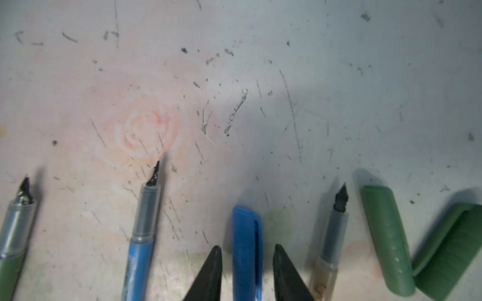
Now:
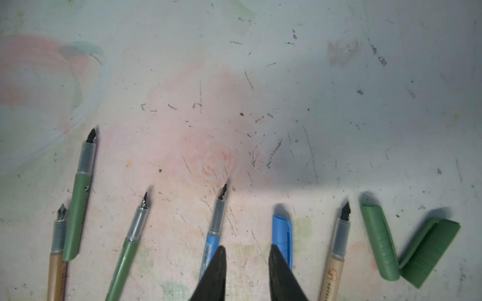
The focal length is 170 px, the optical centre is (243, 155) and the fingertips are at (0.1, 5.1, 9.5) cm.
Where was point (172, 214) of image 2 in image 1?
[77, 211]
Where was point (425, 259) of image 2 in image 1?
[451, 263]
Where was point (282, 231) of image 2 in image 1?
[248, 231]
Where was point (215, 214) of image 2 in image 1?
[141, 210]
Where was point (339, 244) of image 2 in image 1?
[331, 247]
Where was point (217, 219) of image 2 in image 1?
[144, 217]
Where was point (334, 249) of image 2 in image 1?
[324, 255]
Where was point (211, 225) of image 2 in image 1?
[135, 227]
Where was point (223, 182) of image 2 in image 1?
[156, 160]
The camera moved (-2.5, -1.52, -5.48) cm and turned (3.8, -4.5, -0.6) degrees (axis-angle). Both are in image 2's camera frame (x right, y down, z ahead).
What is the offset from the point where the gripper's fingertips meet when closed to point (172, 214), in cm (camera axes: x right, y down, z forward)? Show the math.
Match in image 1: (77, 211)
Lens distortion: small
Without the rotation = (77, 211) rotated by (-3.8, 4.5, 0.6) degrees = (97, 218)
Disparity in x = 97 - 172 = -75 px
Pixels from centre = 97 - 243 = -146 px
Depth = (focal length * move right - pixels from centre * move ahead) / disparity = (170 * (-2.5) - (-146) * (-5.48)) / (-75) = (-425 - 800.08) / (-75) = -1225.08 / (-75) = 16.3 cm
Right of the camera ≈ -6.8 cm
Down from the camera ≈ 5.3 cm
From the fingertips = (right, down, depth) - fingertips = (-6.8, 5.3, 16.3) - (0.1, 5.1, 9.5) = (-6.9, 0.2, 6.8) cm
Would closing now pinch that exact spot? no
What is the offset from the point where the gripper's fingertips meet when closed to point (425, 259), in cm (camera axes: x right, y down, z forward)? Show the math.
Match in image 1: (451, 263)
Lens distortion: small
Without the rotation = (451, 263) rotated by (-3.8, 4.5, 0.6) degrees = (499, 296)
Disparity in x = 499 - 425 = 74 px
Pixels from centre = 499 - 243 = 256 px
Depth = (focal length * move right - pixels from centre * move ahead) / disparity = (170 * (-2.5) - 256 * (-5.48)) / 74 = (-425 - (-1402.88)) / 74 = 977.88 / 74 = 13.2 cm
Right of the camera ≈ 14.3 cm
Down from the camera ≈ 7.6 cm
From the fingertips = (right, down, depth) - fingertips = (14.3, 7.6, 13.2) - (0.1, 5.1, 9.5) = (14.2, 2.5, 3.7) cm
Would closing now pinch that exact spot? no
